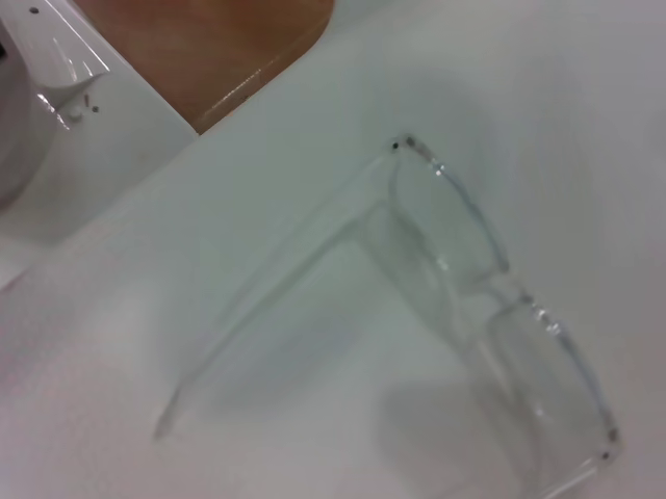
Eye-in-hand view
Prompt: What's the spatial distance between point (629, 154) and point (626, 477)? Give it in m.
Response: ~0.143 metres

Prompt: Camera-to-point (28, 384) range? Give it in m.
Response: ~0.221 metres

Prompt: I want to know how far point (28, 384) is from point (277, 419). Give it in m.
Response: ~0.088 metres

